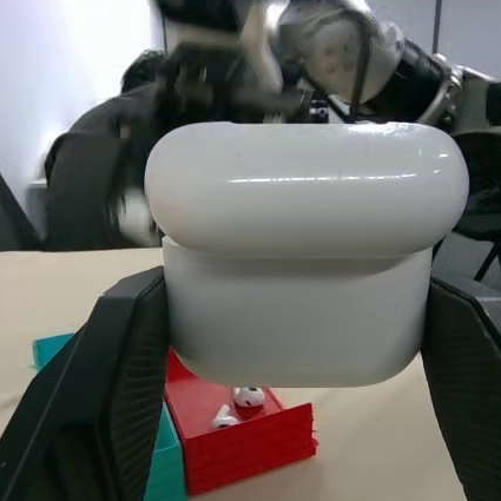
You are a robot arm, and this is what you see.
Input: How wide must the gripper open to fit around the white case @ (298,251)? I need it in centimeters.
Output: around 5.0 cm
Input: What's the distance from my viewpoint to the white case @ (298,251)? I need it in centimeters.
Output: around 7.9 cm
